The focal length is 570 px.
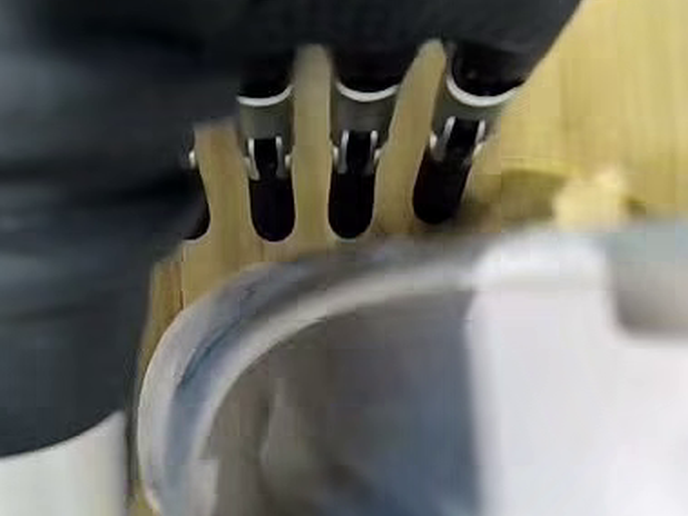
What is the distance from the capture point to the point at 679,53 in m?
0.142

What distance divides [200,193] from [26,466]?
0.037 meters

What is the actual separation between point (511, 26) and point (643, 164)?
0.081m

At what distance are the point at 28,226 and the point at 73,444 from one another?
2.6 cm

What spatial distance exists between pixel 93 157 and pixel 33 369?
2.3cm

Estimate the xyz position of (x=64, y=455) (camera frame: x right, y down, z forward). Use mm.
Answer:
(-32, 22, 59)

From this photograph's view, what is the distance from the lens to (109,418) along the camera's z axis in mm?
62

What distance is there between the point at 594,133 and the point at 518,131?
18mm

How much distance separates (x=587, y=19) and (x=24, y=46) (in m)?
0.141

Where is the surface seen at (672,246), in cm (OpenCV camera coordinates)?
(6.7, -0.1, 13.4)

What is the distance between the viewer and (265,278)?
0.444 ft

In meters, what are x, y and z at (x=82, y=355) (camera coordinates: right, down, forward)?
(-0.028, 0.010, 0.057)

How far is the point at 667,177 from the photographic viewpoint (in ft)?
0.467

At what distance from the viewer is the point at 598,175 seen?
5.90 inches

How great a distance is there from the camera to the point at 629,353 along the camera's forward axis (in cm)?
15.9

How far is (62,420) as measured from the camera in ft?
0.188

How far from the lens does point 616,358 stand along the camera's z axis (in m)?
0.159

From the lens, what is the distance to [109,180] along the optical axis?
5.1 centimetres
